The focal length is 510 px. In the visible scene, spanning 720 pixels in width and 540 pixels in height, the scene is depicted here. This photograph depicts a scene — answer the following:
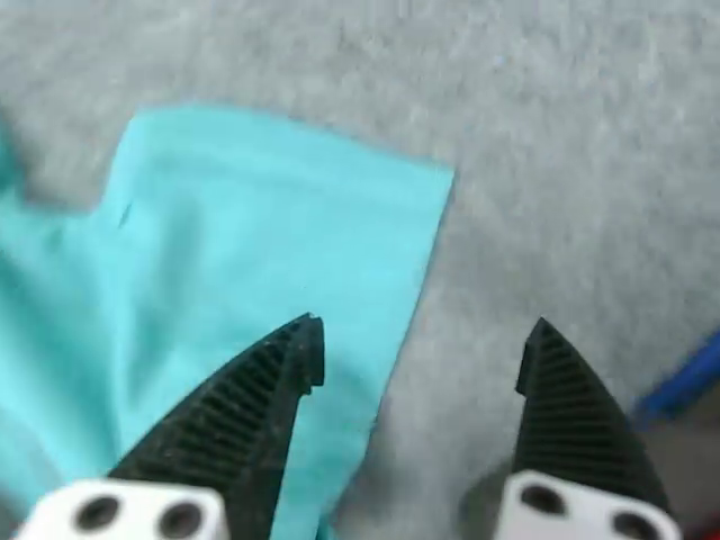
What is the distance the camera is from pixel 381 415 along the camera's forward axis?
0.653 ft

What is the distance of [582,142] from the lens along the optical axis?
0.176 m

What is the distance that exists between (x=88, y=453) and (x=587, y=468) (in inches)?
7.15

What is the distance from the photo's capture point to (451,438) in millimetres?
203

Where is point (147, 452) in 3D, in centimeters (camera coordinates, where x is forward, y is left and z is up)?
(8.6, 3.5, -3.1)

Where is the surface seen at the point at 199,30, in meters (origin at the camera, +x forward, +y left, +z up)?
(0.160, 0.048, 0.073)

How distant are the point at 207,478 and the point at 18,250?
0.135m

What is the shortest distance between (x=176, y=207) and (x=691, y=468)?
201 mm

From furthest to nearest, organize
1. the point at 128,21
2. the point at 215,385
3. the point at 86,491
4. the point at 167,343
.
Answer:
1. the point at 167,343
2. the point at 128,21
3. the point at 215,385
4. the point at 86,491

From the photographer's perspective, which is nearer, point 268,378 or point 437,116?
point 268,378

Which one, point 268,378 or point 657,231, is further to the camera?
point 657,231

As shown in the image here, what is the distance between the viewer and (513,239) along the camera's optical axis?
0.603 feet

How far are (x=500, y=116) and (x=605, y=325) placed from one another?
89mm

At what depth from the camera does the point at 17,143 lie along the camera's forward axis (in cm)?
16.5

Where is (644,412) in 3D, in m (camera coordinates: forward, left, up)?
(0.203, -0.114, -0.058)

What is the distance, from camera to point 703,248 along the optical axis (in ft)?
0.621

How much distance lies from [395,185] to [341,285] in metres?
0.040

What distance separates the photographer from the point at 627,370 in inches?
7.90

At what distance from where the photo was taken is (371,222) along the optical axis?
178mm

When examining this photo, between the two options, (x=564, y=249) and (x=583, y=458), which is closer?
(x=583, y=458)

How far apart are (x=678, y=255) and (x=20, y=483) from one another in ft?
0.872

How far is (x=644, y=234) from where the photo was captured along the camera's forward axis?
186mm

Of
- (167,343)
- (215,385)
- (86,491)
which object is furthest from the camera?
(167,343)
